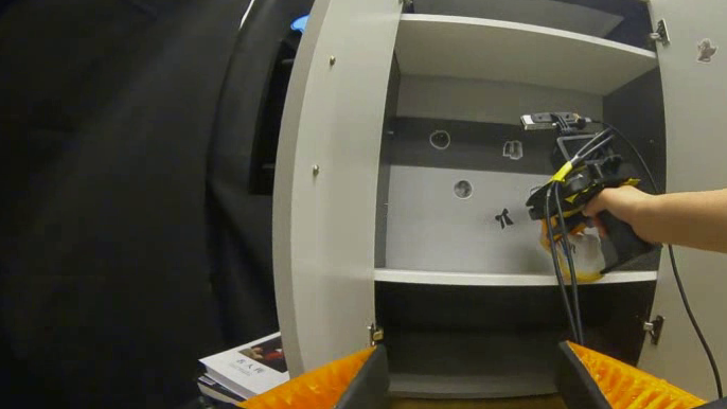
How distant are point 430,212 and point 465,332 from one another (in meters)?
0.298

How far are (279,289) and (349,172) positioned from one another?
0.522ft

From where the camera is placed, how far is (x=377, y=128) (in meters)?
0.435

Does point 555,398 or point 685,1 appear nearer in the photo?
point 685,1

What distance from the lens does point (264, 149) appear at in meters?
0.255

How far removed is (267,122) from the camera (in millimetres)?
252

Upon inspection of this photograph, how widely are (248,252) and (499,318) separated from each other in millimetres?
689

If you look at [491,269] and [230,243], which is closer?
[491,269]

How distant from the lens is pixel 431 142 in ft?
2.329

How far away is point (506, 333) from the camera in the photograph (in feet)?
1.974

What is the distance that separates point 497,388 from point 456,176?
483 mm

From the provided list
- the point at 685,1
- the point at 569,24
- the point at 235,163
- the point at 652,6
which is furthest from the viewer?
the point at 235,163

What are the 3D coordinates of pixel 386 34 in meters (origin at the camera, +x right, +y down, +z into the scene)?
(0.012, -0.256, 0.405)

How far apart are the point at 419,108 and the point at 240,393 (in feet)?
2.450

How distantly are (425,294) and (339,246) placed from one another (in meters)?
0.423

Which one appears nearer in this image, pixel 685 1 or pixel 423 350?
pixel 685 1

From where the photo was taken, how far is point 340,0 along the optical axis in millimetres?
233

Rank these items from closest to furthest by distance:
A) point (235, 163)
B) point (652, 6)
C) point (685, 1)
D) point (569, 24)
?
point (685, 1) → point (652, 6) → point (569, 24) → point (235, 163)

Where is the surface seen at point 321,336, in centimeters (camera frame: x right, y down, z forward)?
(-4.1, 11.8, 25.7)

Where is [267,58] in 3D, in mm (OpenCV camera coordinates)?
(-334, -489, 938)

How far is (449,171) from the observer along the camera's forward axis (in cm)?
70.3

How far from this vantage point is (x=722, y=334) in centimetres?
19.7

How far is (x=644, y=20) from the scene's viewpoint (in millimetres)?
375
